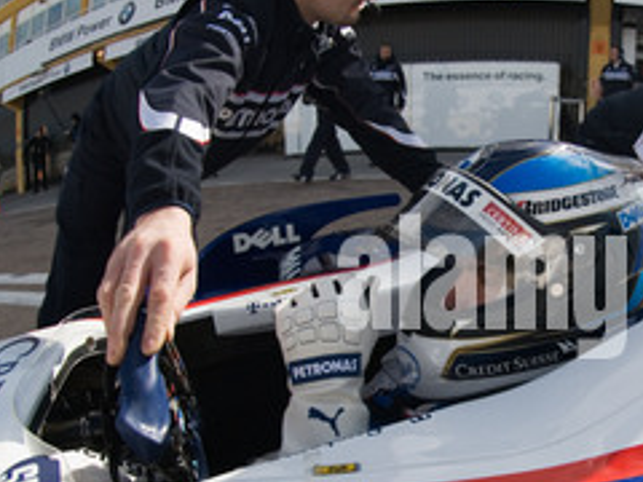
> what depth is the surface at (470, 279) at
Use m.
1.149 meters
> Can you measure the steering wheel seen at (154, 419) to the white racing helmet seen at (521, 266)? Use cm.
40.0 centimeters
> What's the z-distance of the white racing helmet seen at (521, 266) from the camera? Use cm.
114.4 centimeters
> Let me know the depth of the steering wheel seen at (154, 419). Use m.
1.001 meters
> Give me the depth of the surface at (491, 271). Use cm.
114.2 centimeters
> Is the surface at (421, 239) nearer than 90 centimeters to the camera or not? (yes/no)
no
